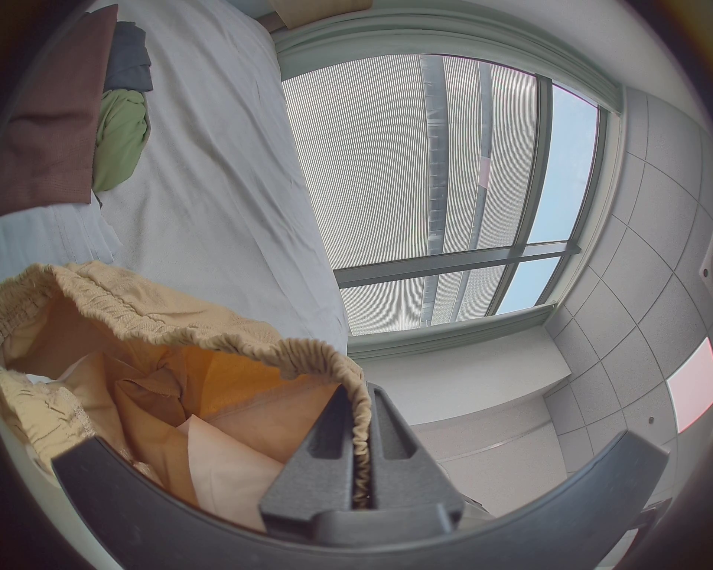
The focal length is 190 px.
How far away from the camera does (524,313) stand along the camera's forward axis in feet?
5.85

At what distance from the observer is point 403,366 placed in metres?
2.04

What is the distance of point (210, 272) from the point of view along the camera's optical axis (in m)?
0.29

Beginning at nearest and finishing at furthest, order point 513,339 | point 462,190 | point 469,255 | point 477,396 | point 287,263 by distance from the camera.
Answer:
point 287,263, point 462,190, point 469,255, point 477,396, point 513,339

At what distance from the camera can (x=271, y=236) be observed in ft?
1.71

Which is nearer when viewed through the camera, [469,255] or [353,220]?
[353,220]

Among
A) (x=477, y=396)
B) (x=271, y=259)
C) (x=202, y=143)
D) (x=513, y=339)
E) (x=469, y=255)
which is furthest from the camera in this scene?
(x=513, y=339)

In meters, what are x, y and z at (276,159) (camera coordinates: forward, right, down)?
(0.575, -0.283, -0.442)

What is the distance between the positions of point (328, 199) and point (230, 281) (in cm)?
97.9

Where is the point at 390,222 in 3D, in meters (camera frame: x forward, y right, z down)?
(1.299, 0.233, -0.438)

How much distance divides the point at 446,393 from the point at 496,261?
1.40 m

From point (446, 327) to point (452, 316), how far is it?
16.2cm

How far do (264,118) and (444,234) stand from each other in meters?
1.35

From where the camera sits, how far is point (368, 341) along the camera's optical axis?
1.86 m

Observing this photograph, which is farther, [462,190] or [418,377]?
[418,377]

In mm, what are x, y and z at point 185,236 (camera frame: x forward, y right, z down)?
(234, -268, -77)

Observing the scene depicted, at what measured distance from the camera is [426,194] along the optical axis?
116.6cm

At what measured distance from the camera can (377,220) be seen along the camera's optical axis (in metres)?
1.28

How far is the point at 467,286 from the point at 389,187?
1163mm

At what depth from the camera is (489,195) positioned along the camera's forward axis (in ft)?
3.80

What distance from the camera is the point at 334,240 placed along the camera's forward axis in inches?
53.74

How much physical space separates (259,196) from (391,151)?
881 mm

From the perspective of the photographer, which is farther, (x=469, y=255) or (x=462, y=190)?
(x=469, y=255)
